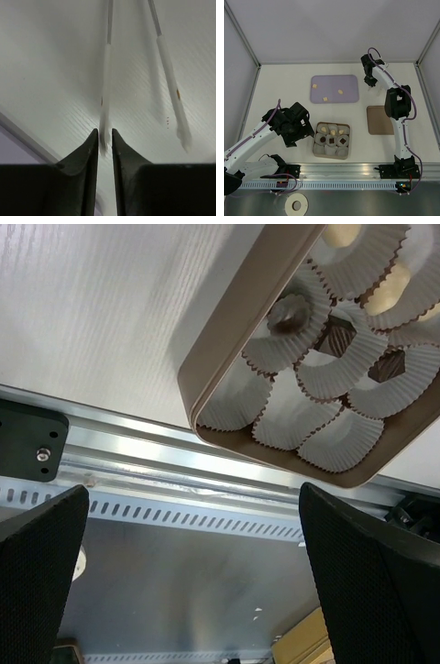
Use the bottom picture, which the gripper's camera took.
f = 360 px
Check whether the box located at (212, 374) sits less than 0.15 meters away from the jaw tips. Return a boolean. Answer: true
